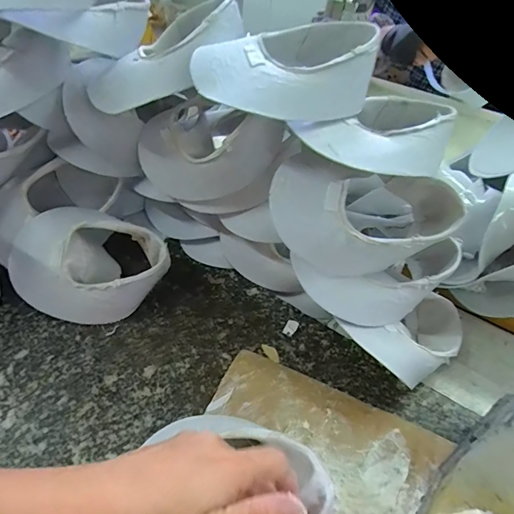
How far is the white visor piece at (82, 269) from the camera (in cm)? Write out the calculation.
Endpoints: (7, 264), (170, 264)
Physical size ≈ 17.4 cm
Apparent size = 170 - 7 = 163 px
Focal length ≈ 410 px
Depth = focal length · physical size / apparent size = 410 · 17.4 / 163 = 43.8 cm
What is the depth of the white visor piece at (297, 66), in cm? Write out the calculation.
Endpoints: (189, 70), (378, 51)
Physical size ≈ 16.1 cm
Apparent size = √((378 - 189)² + (70 - 51)²) = 190 px
Depth = focal length · physical size / apparent size = 410 · 16.1 / 190 = 34.7 cm
